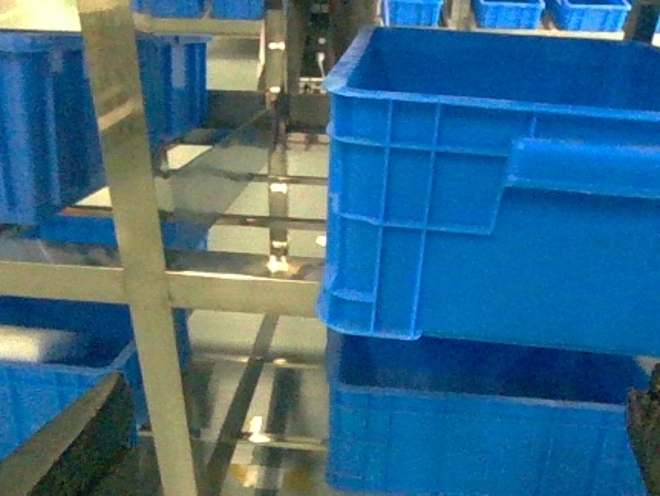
Tell me by how much pixel (66, 169) is farther from the camera than pixel (585, 239).
Options: 18.8cm | 26.9cm | 38.5cm | 55.0cm
26.9cm
Give me the depth of pixel (628, 32).
Options: 105.6cm | 33.1cm | 188.5cm | 59.1cm
105.6cm
Taking 24cm as the threshold, is pixel (175, 270) beyond it from the camera?
Options: No | Yes
Yes
Is the distance from the camera to pixel (371, 482) greater than the distance to pixel (559, 293)?
Options: No | Yes
Yes
Distance of pixel (2, 45) from the lens?
Options: 33.5cm | 55.1cm
55.1cm
